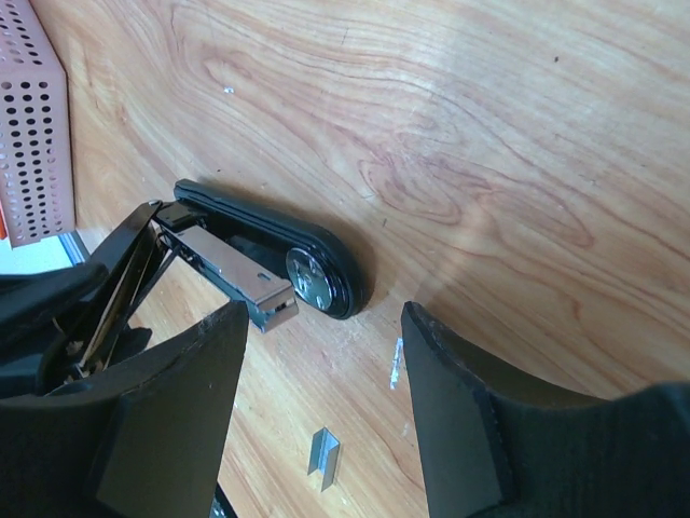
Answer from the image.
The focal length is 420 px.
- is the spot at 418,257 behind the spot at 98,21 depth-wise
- Nope.
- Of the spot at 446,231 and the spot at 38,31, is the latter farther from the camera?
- Yep.
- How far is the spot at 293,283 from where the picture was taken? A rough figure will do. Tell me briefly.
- Around 0.18m.
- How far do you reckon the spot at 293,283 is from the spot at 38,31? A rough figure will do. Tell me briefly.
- Looks like 0.50m.
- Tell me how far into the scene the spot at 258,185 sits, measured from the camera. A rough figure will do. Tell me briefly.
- Depth: 0.21m.
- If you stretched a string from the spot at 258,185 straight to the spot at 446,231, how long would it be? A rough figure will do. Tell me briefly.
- 0.11m
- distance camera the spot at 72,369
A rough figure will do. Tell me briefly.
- Maybe 0.15m.
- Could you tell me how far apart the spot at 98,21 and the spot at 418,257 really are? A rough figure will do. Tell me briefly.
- 0.35m or so.
